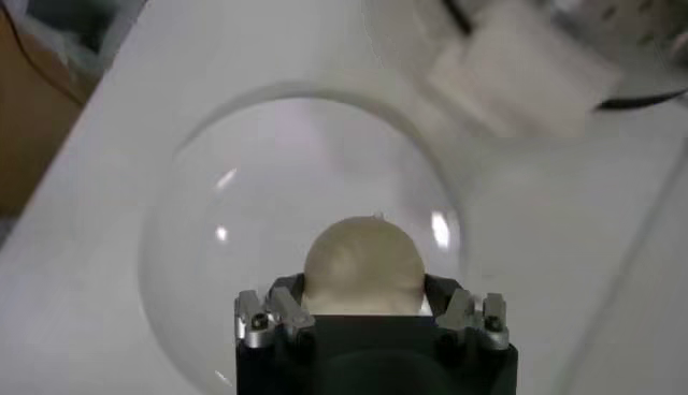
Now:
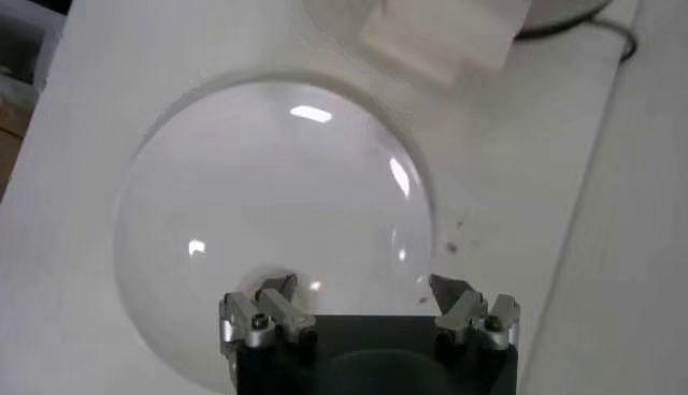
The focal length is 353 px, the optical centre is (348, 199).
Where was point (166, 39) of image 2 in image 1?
[231, 41]
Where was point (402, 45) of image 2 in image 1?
[470, 94]
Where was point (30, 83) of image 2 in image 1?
[96, 54]
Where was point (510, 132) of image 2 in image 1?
[558, 193]
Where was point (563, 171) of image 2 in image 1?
[608, 243]
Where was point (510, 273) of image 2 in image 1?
[531, 339]
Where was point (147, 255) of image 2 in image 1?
[170, 250]
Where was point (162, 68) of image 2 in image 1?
[222, 69]
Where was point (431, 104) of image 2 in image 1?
[481, 150]
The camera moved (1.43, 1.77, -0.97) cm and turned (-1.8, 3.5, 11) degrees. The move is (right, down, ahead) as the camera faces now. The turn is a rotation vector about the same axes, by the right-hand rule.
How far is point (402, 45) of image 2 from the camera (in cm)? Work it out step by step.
In image 1: (470, 94)
Lens distortion: small
With the camera's turn undone = (470, 94) rotated by (1.8, -3.5, -11) degrees = (425, 65)
Disparity in x = 425 - 402 = 23 px
Pixels from centre = 425 - 348 = 77 px
Depth = (focal length × move right - pixels from centre × move ahead) / disparity = (353 × 1.43 - 77 × (-0.97)) / 23 = (504.79 - (-74.69)) / 23 = 579.48 / 23 = 25.2 cm
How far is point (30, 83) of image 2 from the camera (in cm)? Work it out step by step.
In image 1: (96, 54)
Lens distortion: small
With the camera's turn undone = (96, 54) rotated by (1.8, -3.5, -11) degrees = (33, 90)
Disparity in y = 90 - 83 = 7 px, too small to triangulate
Estimated depth ≈ 75.8 cm
